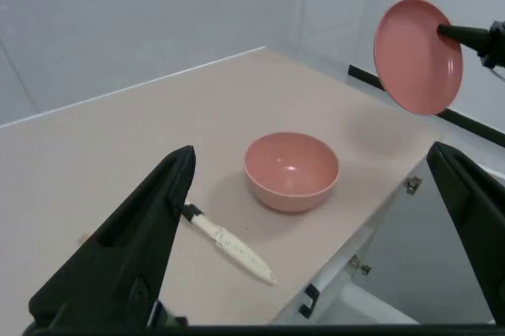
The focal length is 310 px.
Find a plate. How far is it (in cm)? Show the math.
Location: (417, 56)
Endpoints: (374, 57), (462, 57)
Apparent size = 462 - 374 = 88 px
Actual size: about 14.7 cm
Distance from the camera = focal length * actual size / apparent size = 310 * 14.7 / 88 = 51.8 cm
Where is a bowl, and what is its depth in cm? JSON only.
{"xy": [291, 171], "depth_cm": 53.2}
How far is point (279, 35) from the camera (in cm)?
99.6
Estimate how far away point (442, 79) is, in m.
0.497
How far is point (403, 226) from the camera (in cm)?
86.3
